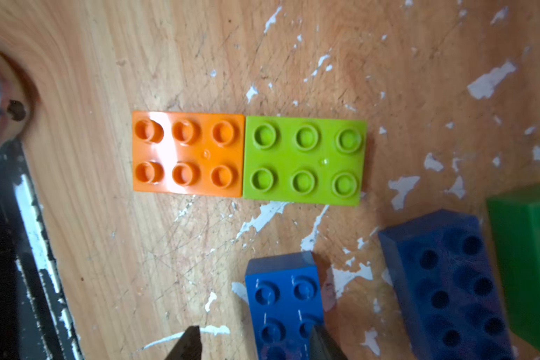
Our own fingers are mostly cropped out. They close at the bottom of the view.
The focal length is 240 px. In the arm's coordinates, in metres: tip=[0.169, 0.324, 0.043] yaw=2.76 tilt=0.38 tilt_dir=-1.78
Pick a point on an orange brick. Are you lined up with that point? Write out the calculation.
Orange brick: pixel (187, 147)
Spot straight below the gripper: (259, 326)
Error right in the picture: about -0.034 m
Error up in the picture: about 0.073 m
Picture right, in the arm's axes = (cos(yaw), sin(yaw)) = (cos(2.76), sin(2.76)) = (-0.928, 0.372)
Picture up, in the arm's axes = (-sin(yaw), cos(yaw)) = (-0.372, -0.928)
Move = error right * picture right + error up * picture up = -0.034 * (-0.928, 0.372) + 0.073 * (-0.372, -0.928) = (0.004, -0.080) m
Target = tip + move = (0.169, 0.324) + (0.004, -0.080) = (0.173, 0.244) m
Distance to move = sqrt(0.004^2 + (-0.080)^2) = 0.080 m
Lined up (within 0.02 m)? 0.080 >= 0.02, so no
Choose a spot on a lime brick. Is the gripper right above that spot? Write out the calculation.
Lime brick: pixel (303, 155)
Spot straight below the gripper: (259, 326)
Error right in the picture: about 0.018 m
Error up in the picture: about 0.070 m
Picture right, in the arm's axes = (cos(yaw), sin(yaw)) = (cos(2.76), sin(2.76)) = (-0.928, 0.372)
Picture up, in the arm's axes = (-sin(yaw), cos(yaw)) = (-0.372, -0.928)
Move = error right * picture right + error up * picture up = 0.018 * (-0.928, 0.372) + 0.070 * (-0.372, -0.928) = (-0.043, -0.058) m
Target = tip + move = (0.169, 0.324) + (-0.043, -0.058) = (0.126, 0.266) m
Distance to move = sqrt((-0.043)^2 + (-0.058)^2) = 0.072 m
Lined up (within 0.02 m)? 0.072 >= 0.02, so no
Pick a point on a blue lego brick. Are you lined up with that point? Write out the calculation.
Blue lego brick: pixel (434, 247)
Spot straight below the gripper: (259, 326)
Error right in the picture: about 0.070 m
Error up in the picture: about 0.035 m
Picture right, in the arm's axes = (cos(yaw), sin(yaw)) = (cos(2.76), sin(2.76)) = (-0.928, 0.372)
Picture up, in the arm's axes = (-sin(yaw), cos(yaw)) = (-0.372, -0.928)
Move = error right * picture right + error up * picture up = 0.070 * (-0.928, 0.372) + 0.035 * (-0.372, -0.928) = (-0.078, -0.006) m
Target = tip + move = (0.169, 0.324) + (-0.078, -0.006) = (0.091, 0.318) m
Distance to move = sqrt((-0.078)^2 + (-0.006)^2) = 0.078 m
Lined up (within 0.02 m)? 0.078 >= 0.02, so no
